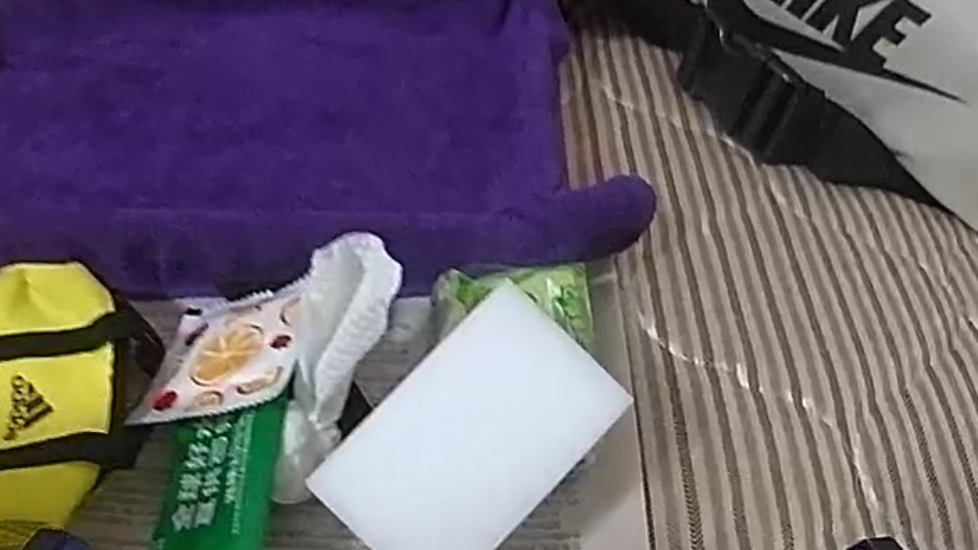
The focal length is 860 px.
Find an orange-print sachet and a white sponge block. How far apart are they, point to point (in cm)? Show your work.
Orange-print sachet: at (228, 372), depth ~ 27.0 cm
White sponge block: at (478, 435), depth ~ 23.3 cm
Difference across the image ~ 8.2 cm
Depth difference = 27.0 - 23.3 = 3.7 cm
Distance = sqrt(difference across the image**2 + depth difference**2) = sqrt(8.2**2 + 3.7**2) = 9.0 cm
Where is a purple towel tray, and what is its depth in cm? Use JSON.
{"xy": [228, 102], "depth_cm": 39.9}
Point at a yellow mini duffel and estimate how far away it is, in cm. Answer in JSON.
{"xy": [27, 421], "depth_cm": 25.8}
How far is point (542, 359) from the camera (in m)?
0.235
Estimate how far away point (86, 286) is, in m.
0.286
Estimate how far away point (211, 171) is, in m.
0.367
